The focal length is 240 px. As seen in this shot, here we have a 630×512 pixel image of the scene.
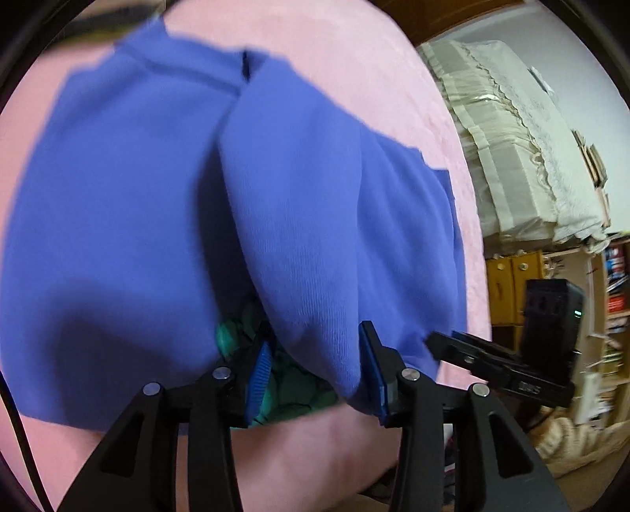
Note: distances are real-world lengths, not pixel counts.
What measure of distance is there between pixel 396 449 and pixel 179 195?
34.9cm

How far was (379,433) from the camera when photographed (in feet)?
0.711

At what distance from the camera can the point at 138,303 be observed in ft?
0.355

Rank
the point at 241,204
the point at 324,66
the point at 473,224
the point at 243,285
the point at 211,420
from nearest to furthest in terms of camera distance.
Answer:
the point at 211,420
the point at 241,204
the point at 243,285
the point at 324,66
the point at 473,224

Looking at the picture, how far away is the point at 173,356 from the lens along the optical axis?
117mm

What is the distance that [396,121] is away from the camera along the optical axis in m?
0.351

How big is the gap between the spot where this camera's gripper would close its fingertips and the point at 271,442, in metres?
0.105

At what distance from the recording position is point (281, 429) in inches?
6.08

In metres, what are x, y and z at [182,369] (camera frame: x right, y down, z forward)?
(-0.077, 0.060, 0.119)

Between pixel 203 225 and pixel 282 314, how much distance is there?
7.8cm

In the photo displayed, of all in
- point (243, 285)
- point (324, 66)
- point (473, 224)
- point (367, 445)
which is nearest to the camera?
point (243, 285)

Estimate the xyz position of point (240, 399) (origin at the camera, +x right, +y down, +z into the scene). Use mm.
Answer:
(-23, 43, 67)

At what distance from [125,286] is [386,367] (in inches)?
5.36

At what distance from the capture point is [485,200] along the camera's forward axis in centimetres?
93.7

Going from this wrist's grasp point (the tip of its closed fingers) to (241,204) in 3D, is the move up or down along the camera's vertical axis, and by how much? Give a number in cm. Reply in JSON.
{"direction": "up", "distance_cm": 6.5}

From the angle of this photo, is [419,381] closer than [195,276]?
Yes

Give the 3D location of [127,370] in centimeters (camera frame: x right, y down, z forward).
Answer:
(-10.5, 5.8, 9.8)

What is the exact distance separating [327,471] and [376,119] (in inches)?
17.78

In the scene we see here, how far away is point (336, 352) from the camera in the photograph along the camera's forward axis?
9.7cm

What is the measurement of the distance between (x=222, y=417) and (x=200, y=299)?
0.285ft

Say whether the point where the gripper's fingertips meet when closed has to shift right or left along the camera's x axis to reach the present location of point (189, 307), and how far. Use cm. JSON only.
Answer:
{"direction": "left", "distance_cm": 7.2}

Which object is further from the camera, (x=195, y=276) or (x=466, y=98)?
(x=466, y=98)

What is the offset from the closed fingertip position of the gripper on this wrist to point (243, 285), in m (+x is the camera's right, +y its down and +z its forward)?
(-0.044, -0.023, 0.019)

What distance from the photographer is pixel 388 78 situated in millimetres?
388

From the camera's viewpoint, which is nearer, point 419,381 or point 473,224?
point 419,381

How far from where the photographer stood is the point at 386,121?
32.9 centimetres

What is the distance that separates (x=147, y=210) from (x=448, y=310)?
0.835 ft
